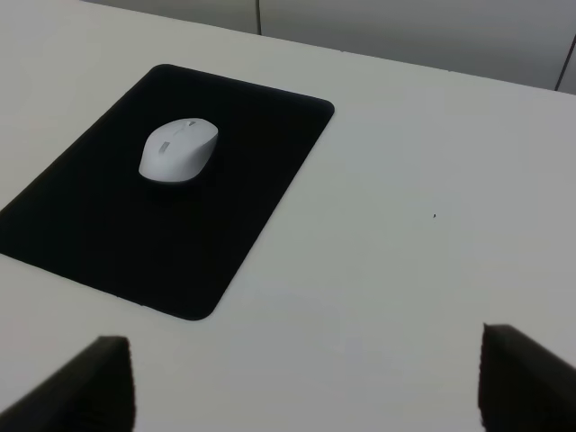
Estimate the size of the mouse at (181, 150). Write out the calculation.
Actual span ≈ 6.2 cm
Opposite edges: (146, 141), (209, 157)
Apparent span = √((209 − 146)² + (157 − 141)²) = 65 px
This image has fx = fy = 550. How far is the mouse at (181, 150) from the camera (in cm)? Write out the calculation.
Depth = focal length × actual span ÷ apparent span = 550 × 6.2 ÷ 65 = 52.5 cm
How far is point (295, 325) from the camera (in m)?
0.434
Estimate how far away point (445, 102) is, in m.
0.612
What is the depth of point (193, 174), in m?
0.539
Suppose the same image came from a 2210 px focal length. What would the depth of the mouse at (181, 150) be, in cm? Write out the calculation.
Depth = focal length × actual span ÷ apparent span = 2210 × 6.2 ÷ 65 = 210.8 cm
